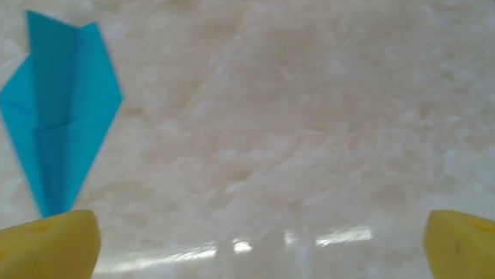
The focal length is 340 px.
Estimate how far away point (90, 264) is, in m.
0.090
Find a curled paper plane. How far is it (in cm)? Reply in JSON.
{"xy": [59, 102], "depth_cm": 31.8}
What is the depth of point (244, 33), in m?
0.350
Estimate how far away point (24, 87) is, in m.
0.323
